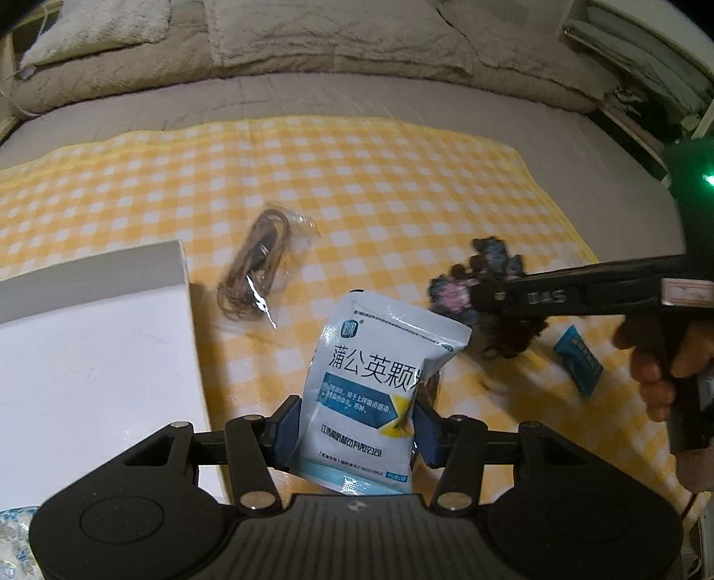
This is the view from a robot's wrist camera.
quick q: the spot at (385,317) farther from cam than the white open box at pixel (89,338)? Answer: no
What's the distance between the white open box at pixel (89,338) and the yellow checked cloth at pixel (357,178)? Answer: around 0.332 metres
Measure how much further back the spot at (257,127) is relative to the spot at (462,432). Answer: around 0.314 metres
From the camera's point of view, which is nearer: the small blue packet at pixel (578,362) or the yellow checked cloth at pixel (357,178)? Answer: the small blue packet
